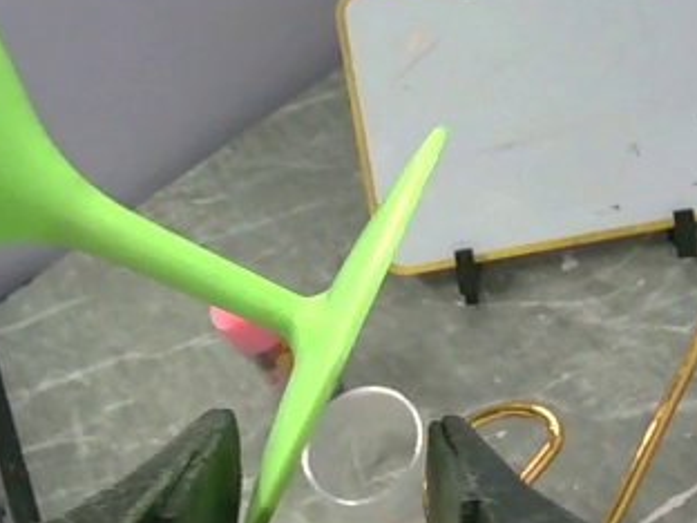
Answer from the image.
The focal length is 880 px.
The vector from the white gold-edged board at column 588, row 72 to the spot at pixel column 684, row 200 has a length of 10.6 centimeters.
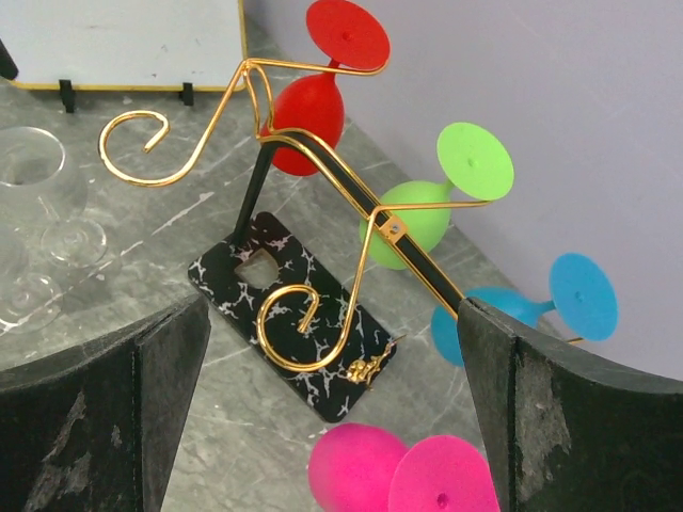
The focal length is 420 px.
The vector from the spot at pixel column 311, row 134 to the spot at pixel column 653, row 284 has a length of 48.9 centimeters.
